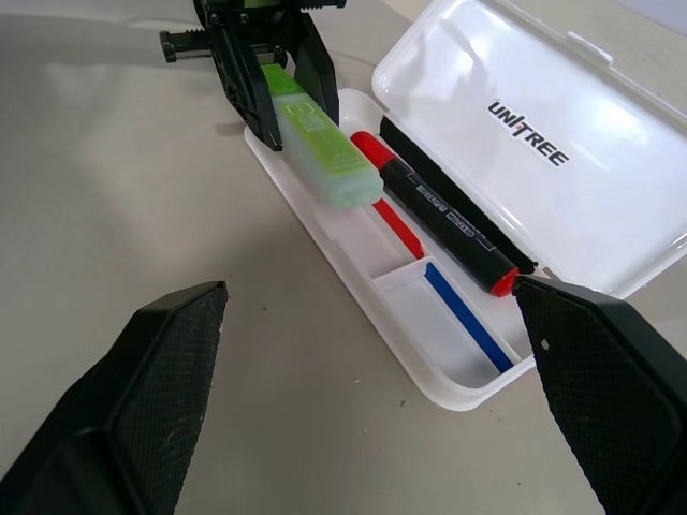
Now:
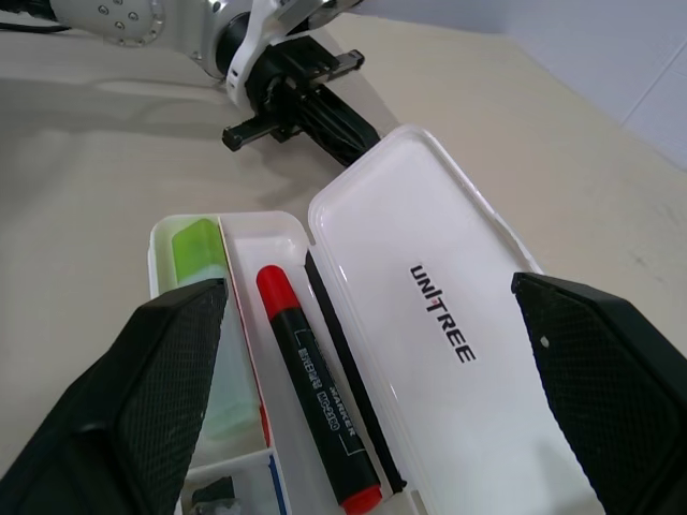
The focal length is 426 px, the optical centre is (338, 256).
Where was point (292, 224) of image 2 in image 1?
[360, 99]
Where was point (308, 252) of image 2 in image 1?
[384, 118]
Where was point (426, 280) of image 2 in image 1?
[506, 112]
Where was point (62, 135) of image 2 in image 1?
[100, 56]
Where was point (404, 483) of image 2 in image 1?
[535, 263]
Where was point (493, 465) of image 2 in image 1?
[599, 231]
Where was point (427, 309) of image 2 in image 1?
[513, 135]
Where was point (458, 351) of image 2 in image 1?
[551, 158]
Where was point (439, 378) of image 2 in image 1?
[537, 183]
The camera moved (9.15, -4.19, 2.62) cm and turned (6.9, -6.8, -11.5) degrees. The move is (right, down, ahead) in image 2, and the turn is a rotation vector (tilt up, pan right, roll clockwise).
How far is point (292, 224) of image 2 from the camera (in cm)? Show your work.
Same point in image 1: (360, 99)
Lens distortion: small
Without the rotation = (360, 99) rotated by (-6.9, 6.8, 11.5) degrees = (435, 165)
Disparity in x = 435 - 292 = 143 px
Pixels from centre = 435 - 338 = 97 px
Depth = (focal length × move right - pixels from centre × move ahead) / disparity = (426 × 9.15 - 97 × 2.62) / 143 = (3897.9 - 254.14) / 143 = 3643.76 / 143 = 25.5 cm
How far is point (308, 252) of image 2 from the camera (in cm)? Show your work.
Same point in image 1: (384, 118)
Lens distortion: small
Without the rotation = (384, 118) rotated by (-6.9, 6.8, 11.5) degrees = (455, 187)
Disparity in x = 455 - 308 = 147 px
Pixels from centre = 455 - 338 = 117 px
Depth = (focal length × move right - pixels from centre × move ahead) / disparity = (426 × 9.15 - 117 × 2.62) / 147 = (3897.9 - 306.54) / 147 = 3591.36 / 147 = 24.4 cm
